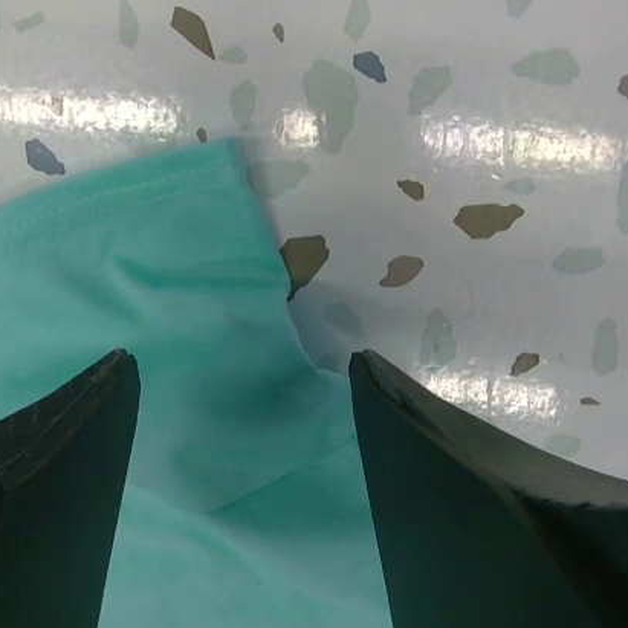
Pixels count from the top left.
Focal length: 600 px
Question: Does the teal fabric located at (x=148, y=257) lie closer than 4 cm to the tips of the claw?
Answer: No.

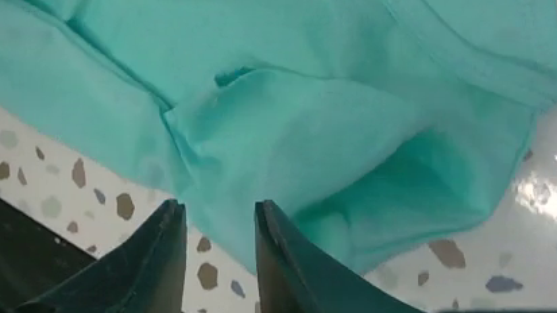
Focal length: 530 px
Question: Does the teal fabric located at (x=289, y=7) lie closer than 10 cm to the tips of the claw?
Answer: No.

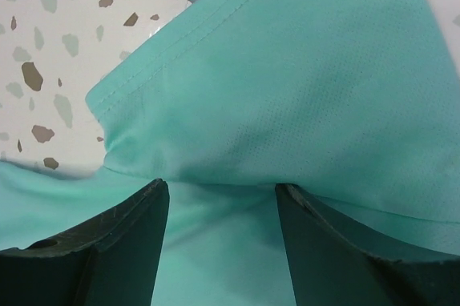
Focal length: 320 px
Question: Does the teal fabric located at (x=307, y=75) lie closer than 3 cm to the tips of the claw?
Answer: No.

